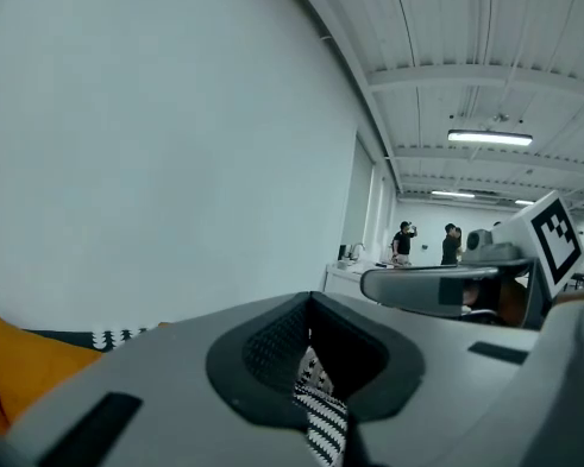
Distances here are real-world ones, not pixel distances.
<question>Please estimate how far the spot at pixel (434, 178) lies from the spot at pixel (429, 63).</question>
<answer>3565mm</answer>
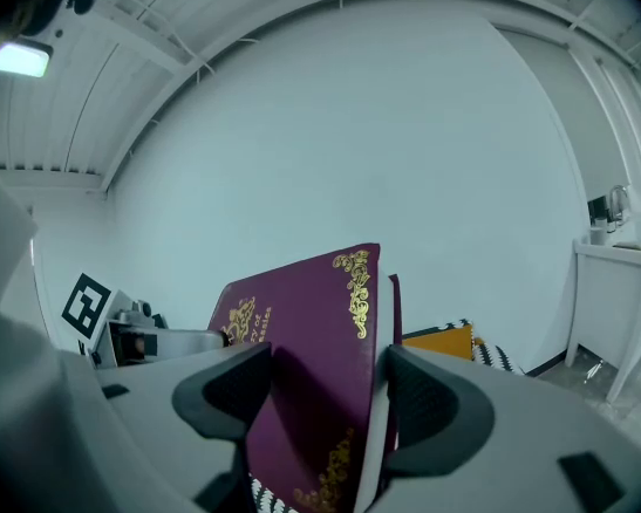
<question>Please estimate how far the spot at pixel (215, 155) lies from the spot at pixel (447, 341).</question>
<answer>1499mm</answer>
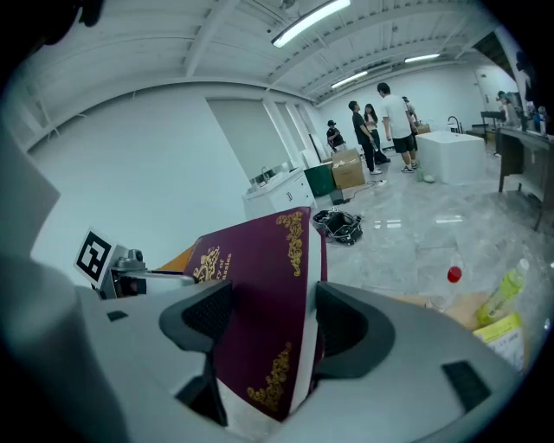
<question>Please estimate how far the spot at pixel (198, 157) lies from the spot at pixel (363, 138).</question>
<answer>3014mm</answer>
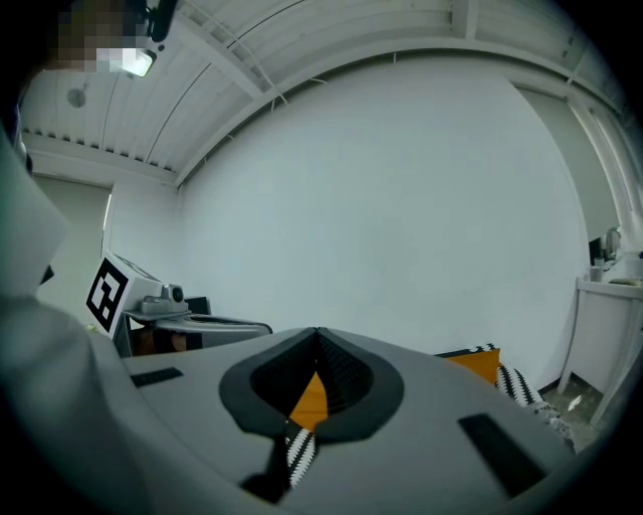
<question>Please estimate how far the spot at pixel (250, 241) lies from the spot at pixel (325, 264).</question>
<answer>615mm</answer>
